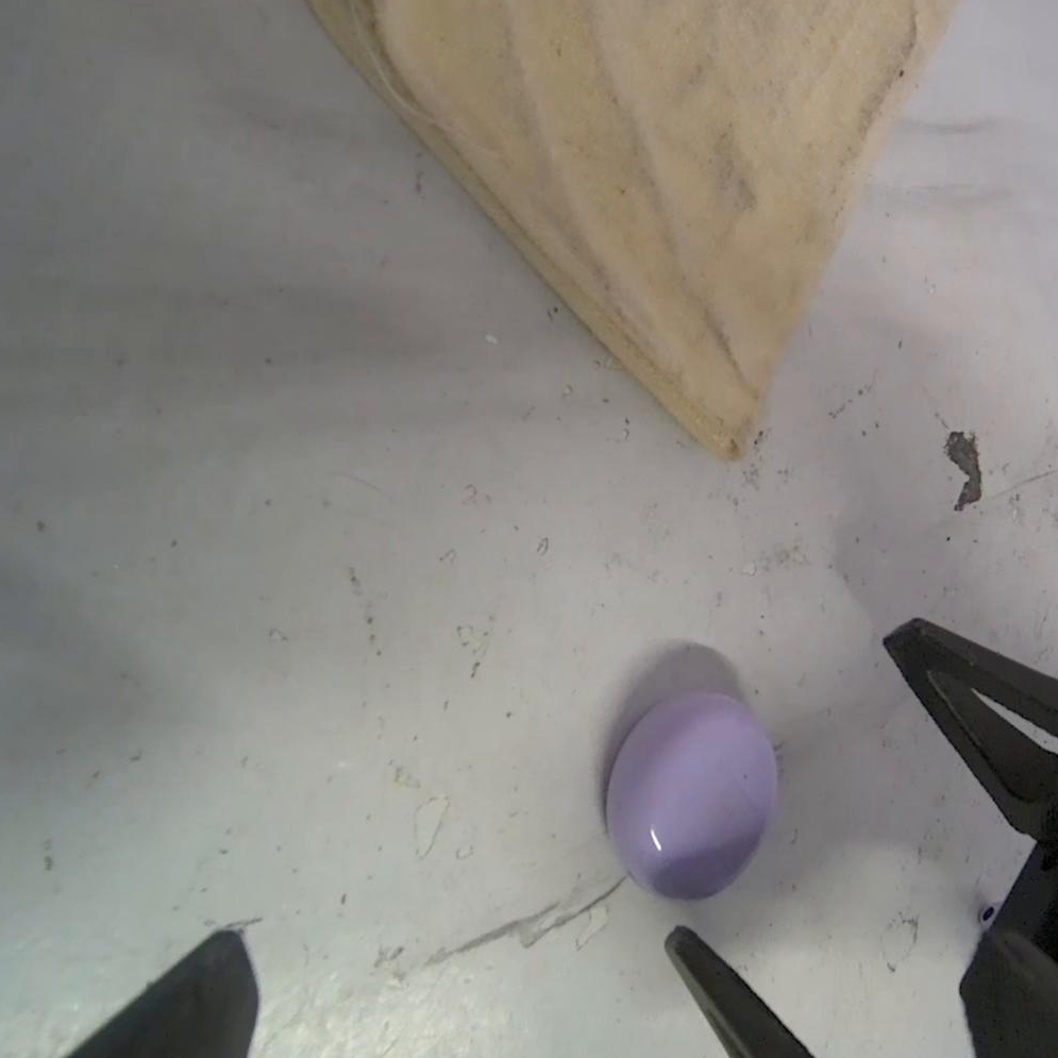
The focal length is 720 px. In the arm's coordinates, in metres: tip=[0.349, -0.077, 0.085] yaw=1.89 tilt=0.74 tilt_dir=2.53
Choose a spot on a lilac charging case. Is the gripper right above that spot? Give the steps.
Lilac charging case: pixel (691, 770)
Where the gripper would land: (412, 812)
Gap right in the picture ≈ 0.066 m
Gap up in the picture ≈ -0.001 m
Picture right, in the arm's axes = (cos(yaw), sin(yaw)) = (cos(1.89), sin(1.89)) = (-0.314, 0.949)
Picture up, in the arm's axes = (-sin(yaw), cos(yaw)) = (-0.949, -0.314)
Move = gap right × picture right + gap up × picture up = 0.066 × (-0.314, 0.949) + (-0.001) × (-0.949, -0.314) = (-0.020, 0.063) m
Goal = tip + move = (0.349, -0.077) + (-0.020, 0.063) = (0.329, -0.014) m
Length of the move = √((-0.020)² + 0.063²) = 0.066 m
Lined up (within 0.02 m)? 0.066 ≥ 0.02, so no
